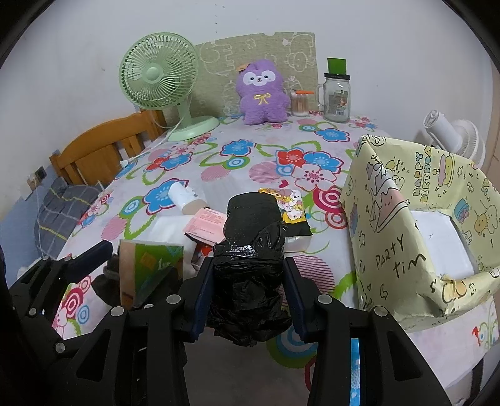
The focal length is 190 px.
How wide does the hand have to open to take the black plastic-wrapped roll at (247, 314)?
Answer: 4.0 cm
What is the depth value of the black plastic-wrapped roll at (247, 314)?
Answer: 10.0 cm
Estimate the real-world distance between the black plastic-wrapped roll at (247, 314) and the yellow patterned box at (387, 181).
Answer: 11.9 cm
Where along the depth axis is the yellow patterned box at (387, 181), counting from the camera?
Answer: 9.7 cm
